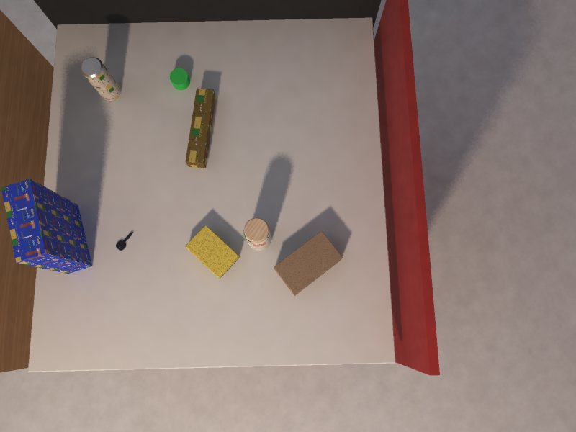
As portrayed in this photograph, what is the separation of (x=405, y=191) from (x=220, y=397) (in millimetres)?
1266

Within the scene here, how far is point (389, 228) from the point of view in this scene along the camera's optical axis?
51.66 inches

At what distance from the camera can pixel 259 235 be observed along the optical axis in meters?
1.081

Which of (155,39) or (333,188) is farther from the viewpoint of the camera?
(155,39)

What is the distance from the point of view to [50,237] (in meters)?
1.006

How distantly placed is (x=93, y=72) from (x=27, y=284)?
65.3 cm

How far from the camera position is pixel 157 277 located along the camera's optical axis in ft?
3.883

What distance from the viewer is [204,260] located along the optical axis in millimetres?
1157

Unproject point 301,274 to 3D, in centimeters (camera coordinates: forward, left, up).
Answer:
(113.4, -3.1, -13.6)

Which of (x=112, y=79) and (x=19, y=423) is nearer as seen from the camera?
(x=112, y=79)

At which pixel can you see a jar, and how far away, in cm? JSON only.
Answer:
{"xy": [258, 234], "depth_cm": 108.1}

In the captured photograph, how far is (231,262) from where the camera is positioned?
1157 mm

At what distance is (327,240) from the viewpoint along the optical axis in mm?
1151

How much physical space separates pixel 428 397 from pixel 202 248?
1287 millimetres

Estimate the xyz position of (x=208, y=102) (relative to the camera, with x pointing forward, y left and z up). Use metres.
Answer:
(1.234, 0.201, 0.286)

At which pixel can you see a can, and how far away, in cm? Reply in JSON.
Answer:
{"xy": [101, 78], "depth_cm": 117.3}

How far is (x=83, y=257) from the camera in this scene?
114.7cm

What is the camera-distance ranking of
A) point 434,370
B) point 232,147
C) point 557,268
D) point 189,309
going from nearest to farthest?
point 434,370
point 189,309
point 232,147
point 557,268

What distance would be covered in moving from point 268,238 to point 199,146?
29.9 cm
